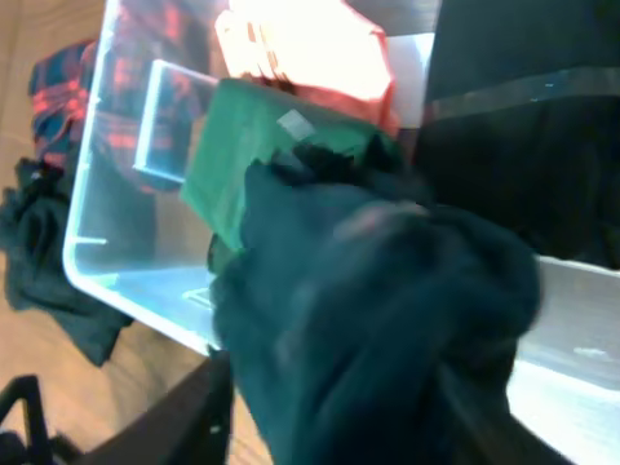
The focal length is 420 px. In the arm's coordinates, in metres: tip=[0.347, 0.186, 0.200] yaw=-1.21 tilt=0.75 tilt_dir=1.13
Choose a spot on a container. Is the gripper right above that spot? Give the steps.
Container: at (619, 337)
Where the gripper would land: (505, 309)
Error right in the picture ≈ 0.061 m
Error up in the picture ≈ -0.012 m
Picture right, in the arm's axes = (cos(yaw), sin(yaw)) = (cos(-1.21), sin(-1.21)) = (0.353, -0.936)
Picture up, in the arm's axes = (-sin(yaw), cos(yaw)) = (0.936, 0.353)
Move = error right * picture right + error up * picture up = 0.061 * (0.353, -0.936) + (-0.012) * (0.936, 0.353) = (0.010, -0.061) m
New position = tip + move = (0.347, 0.186) + (0.010, -0.061) = (0.357, 0.125) m
Distance to move = sqrt(0.010^2 + (-0.061)^2) = 0.062 m
Lined up (within 0.02 m)? 0.062 >= 0.02, so no
